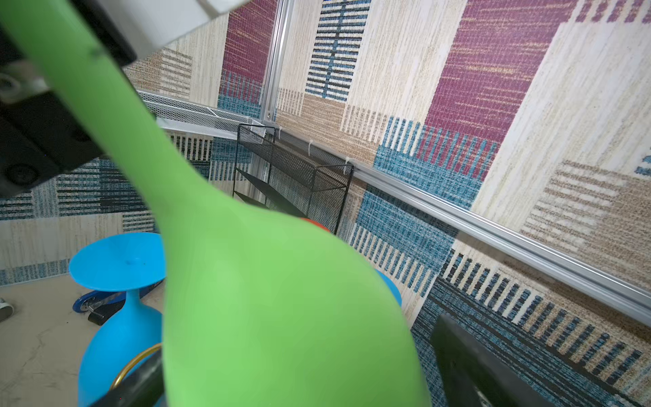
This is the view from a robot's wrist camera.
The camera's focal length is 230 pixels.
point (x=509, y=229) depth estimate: 0.352 m.
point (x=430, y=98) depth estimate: 0.436 m.
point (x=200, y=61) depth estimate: 0.595 m.
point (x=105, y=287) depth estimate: 0.169 m.
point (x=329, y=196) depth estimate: 0.631 m.
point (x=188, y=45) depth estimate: 0.565 m.
